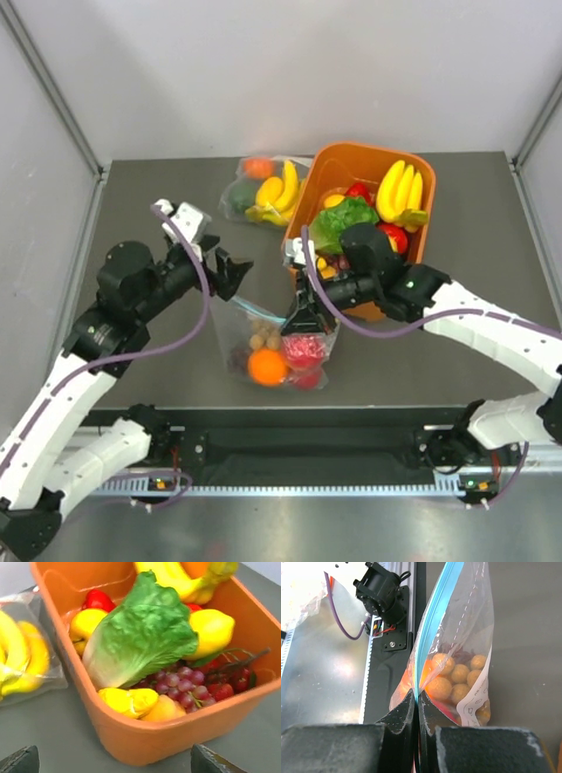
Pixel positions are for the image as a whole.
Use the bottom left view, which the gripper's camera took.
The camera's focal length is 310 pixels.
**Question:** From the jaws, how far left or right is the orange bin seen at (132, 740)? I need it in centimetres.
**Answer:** 2.3 cm right.

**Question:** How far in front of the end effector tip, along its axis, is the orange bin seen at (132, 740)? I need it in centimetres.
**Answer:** 13.3 cm.

